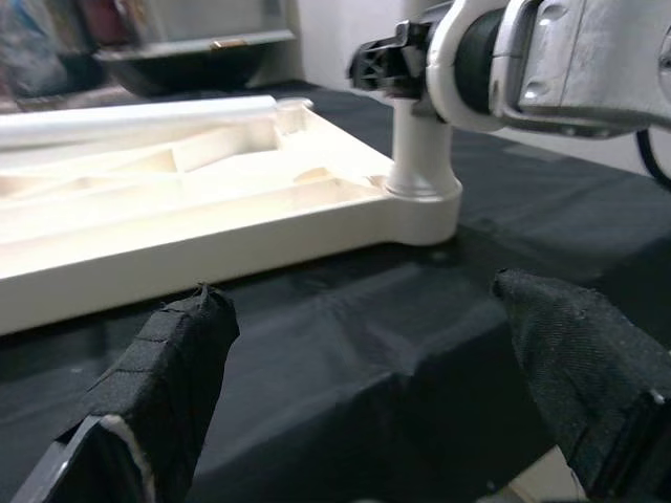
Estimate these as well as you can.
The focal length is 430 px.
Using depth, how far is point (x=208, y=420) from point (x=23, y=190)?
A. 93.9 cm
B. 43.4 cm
B

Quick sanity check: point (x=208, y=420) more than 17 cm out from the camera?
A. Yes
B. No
B

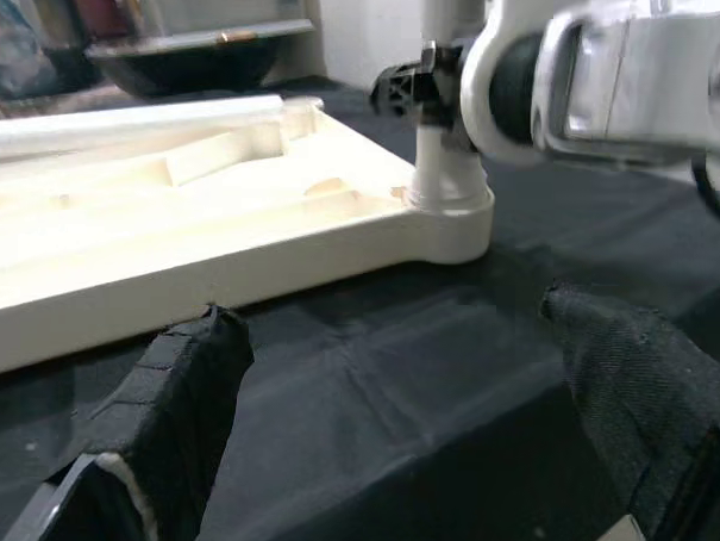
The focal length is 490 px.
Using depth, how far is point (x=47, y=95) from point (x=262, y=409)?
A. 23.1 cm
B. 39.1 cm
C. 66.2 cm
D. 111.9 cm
D

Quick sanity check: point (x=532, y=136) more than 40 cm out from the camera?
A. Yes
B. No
B

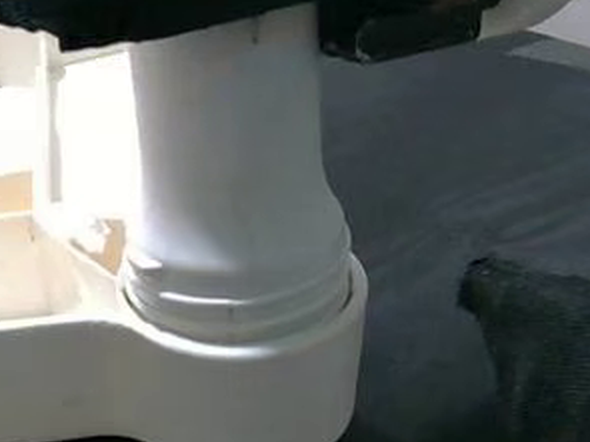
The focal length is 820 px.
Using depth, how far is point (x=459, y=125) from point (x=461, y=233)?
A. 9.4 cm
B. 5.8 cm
A

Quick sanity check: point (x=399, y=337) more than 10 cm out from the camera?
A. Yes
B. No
A

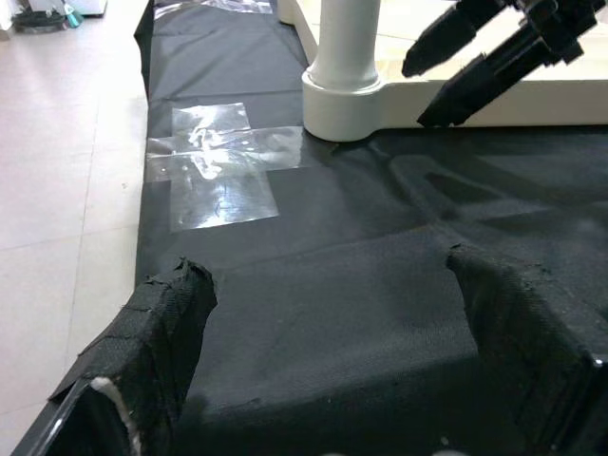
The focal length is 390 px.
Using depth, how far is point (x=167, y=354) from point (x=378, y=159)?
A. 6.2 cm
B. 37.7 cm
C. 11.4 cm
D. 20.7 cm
D

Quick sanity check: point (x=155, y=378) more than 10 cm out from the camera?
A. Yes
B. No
B

